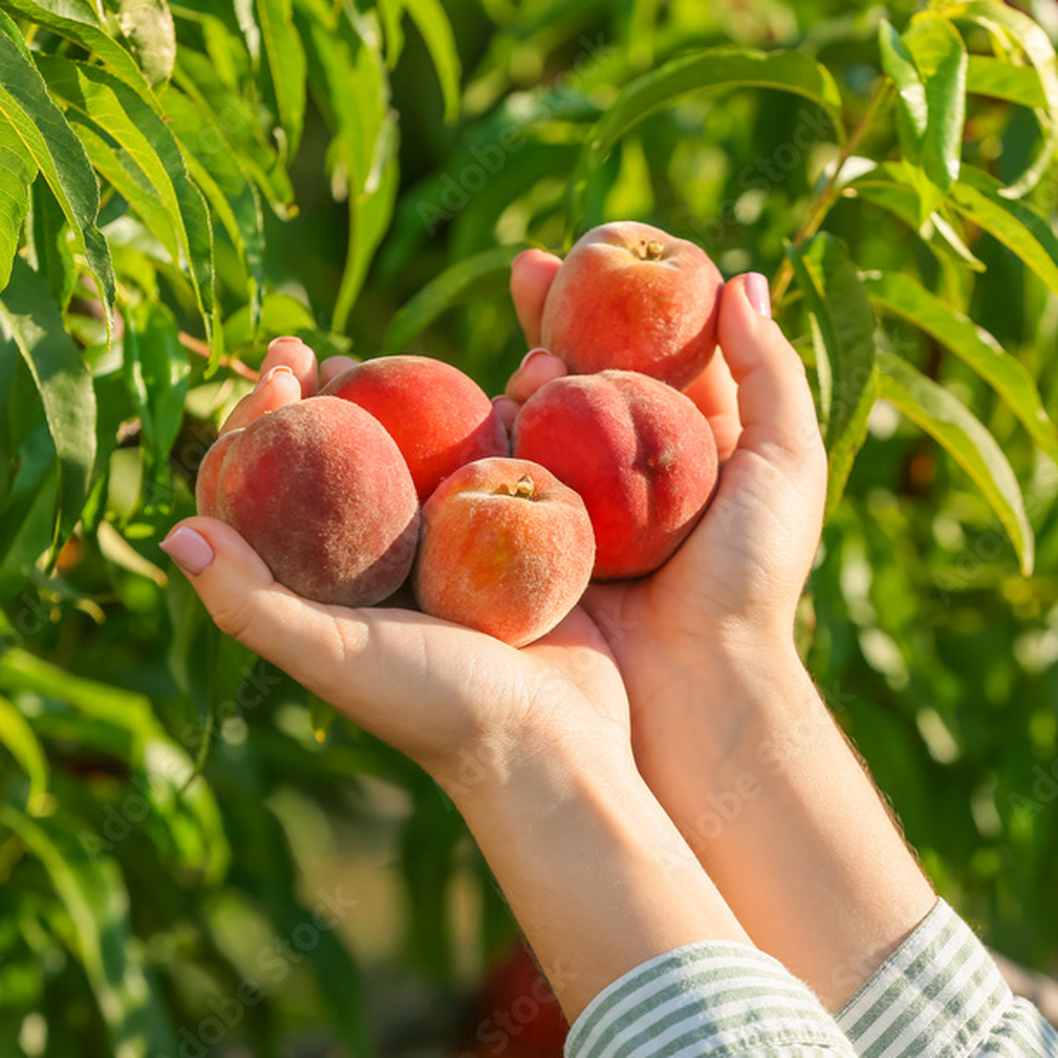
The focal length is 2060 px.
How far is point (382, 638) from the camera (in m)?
0.63
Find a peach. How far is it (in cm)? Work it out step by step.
Pixel: (624, 462)
Edge pixels: (560, 377), (681, 540)
Size in pixels = √((681 − 560)² + (540 − 377)²) = 203 px
Actual size ≈ 6.9 cm
Depth = focal length × actual size ÷ size in pixels = 2060 × 6.9 ÷ 203 = 70.0 cm
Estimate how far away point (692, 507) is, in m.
0.71
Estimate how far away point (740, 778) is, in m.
0.72
